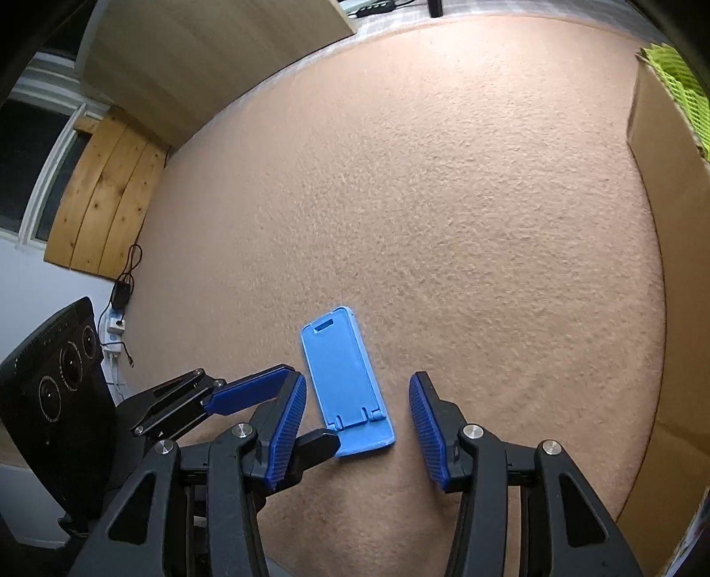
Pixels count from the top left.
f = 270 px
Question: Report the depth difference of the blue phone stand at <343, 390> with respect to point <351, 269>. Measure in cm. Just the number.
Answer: -2.2

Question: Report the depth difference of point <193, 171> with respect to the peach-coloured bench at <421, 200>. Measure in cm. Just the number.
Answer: 22.6

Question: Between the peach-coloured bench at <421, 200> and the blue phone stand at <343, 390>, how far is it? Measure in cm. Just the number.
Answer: 11.2

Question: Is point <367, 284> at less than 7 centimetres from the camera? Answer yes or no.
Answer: no

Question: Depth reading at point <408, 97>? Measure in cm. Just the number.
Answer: 15.8

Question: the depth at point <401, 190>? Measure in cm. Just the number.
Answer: 14.9

